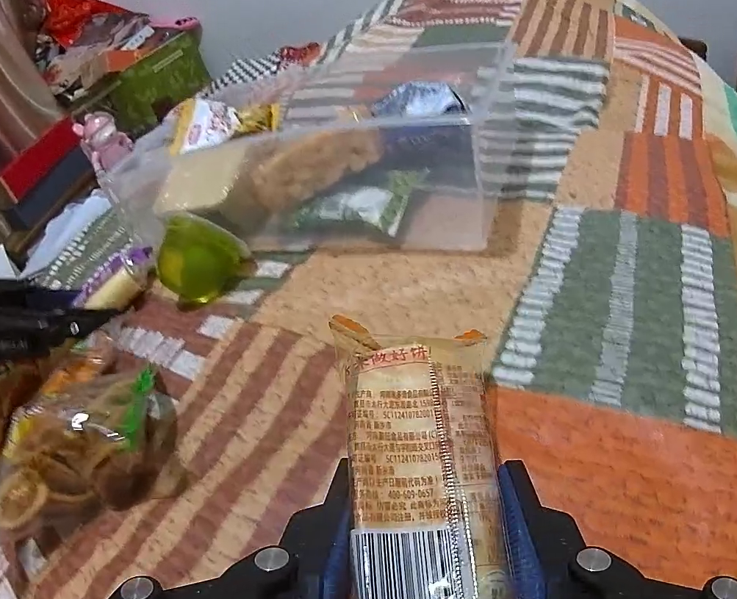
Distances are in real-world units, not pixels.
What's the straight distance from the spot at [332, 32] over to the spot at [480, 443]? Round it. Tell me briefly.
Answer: Approximately 70 inches.
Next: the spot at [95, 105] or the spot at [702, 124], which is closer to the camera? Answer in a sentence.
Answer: The nearer one is the spot at [702, 124].
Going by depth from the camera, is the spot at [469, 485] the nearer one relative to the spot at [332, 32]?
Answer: Yep
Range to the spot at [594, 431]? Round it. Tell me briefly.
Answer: 5 inches from the camera.
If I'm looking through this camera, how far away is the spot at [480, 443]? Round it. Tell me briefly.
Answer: Around 4 inches.
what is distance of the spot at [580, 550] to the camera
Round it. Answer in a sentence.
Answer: I'd say 3 inches.
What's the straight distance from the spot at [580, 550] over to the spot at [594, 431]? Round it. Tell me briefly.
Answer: Close to 3 inches.
